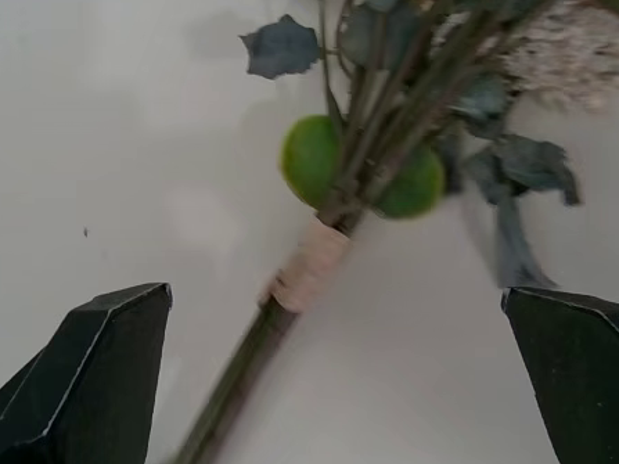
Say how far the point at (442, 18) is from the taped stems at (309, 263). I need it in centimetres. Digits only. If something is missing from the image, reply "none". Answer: 8.4
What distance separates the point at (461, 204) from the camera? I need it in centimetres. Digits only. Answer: 19.2
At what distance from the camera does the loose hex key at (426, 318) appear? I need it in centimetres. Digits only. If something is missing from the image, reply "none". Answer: none
